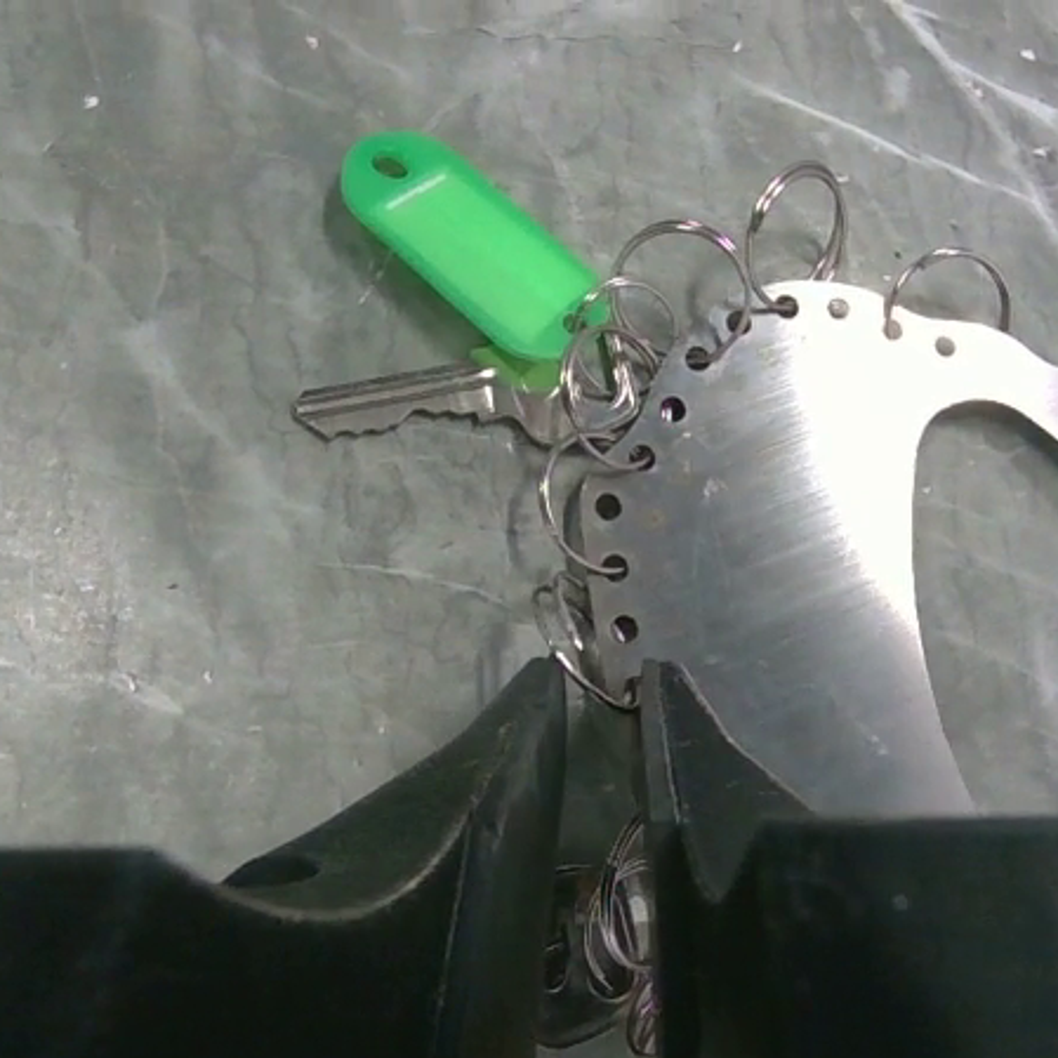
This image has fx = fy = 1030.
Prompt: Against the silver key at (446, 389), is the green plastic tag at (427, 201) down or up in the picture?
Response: Up.

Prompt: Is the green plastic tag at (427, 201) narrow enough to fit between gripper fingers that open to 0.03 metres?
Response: Yep.

